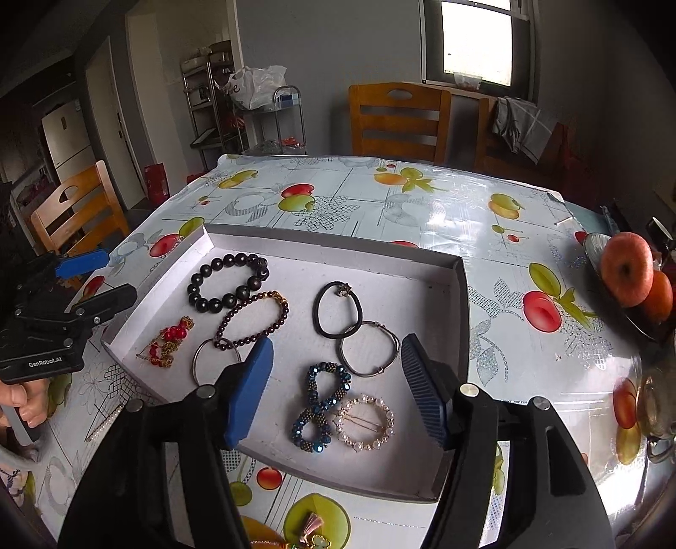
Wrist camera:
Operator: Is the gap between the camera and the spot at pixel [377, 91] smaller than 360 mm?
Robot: no
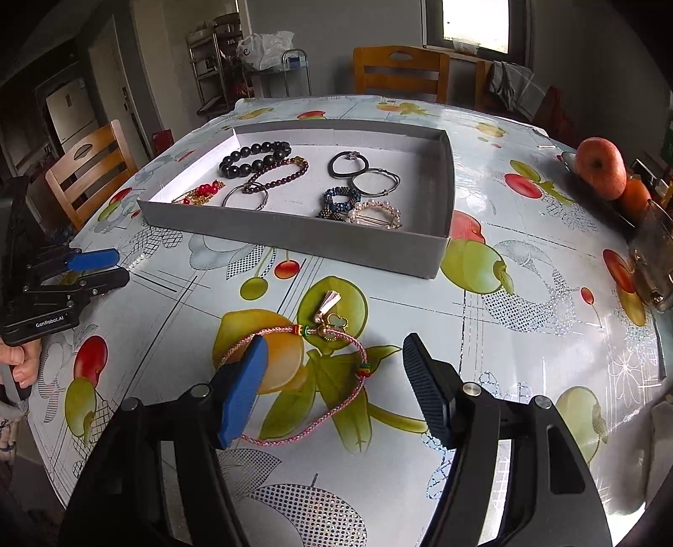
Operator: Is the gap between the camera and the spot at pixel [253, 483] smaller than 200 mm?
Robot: yes
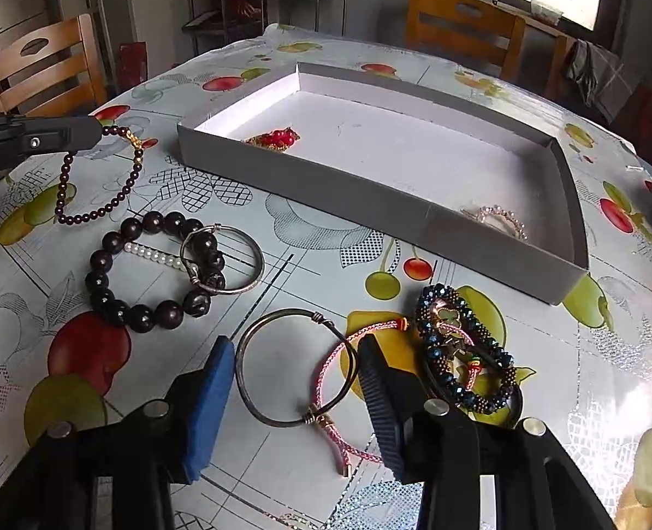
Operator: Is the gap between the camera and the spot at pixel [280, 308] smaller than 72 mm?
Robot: no
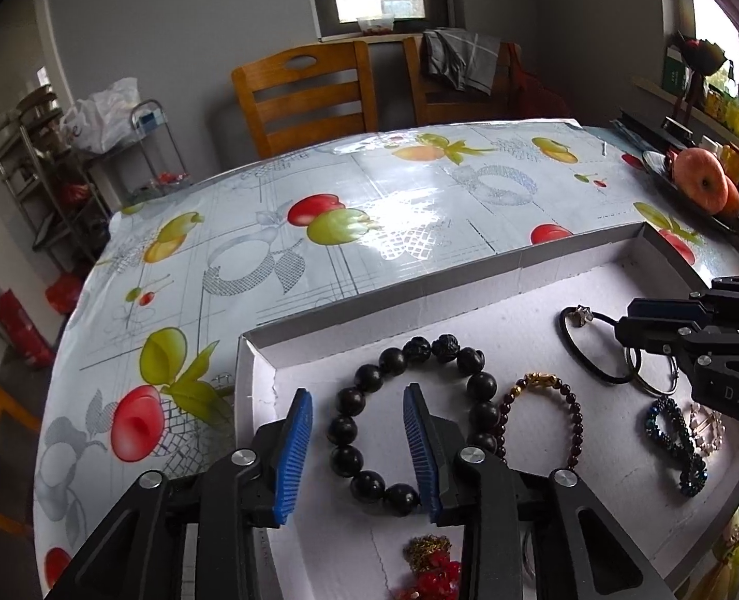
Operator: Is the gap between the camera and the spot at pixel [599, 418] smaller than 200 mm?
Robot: yes
